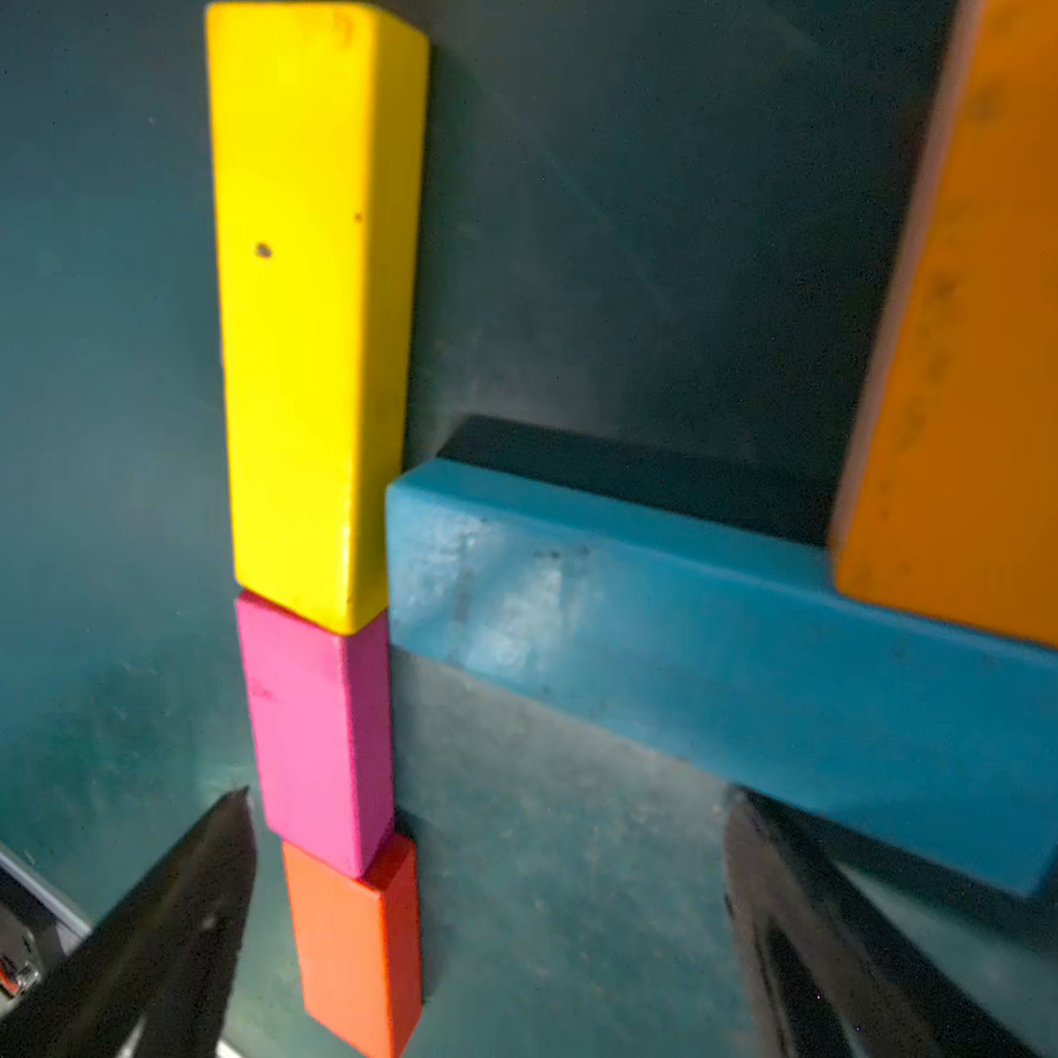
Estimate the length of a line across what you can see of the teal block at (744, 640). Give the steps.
Physical size: about 3.2 cm
Edges: (695, 764), (785, 540)
Apparent size = sqrt((785 - 695)^2 + (764 - 540)^2) = 241 px
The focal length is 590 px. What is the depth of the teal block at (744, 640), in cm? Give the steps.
Distance = focal length * physical size / apparent size = 590 * 3.2 / 241 = 7.8 cm
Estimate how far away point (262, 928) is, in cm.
19.3
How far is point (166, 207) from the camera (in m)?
0.12
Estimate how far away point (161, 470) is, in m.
0.15
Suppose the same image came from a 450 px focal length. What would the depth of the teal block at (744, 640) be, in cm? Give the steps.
Distance = focal length * physical size / apparent size = 450 * 3.2 / 241 = 6.0 cm
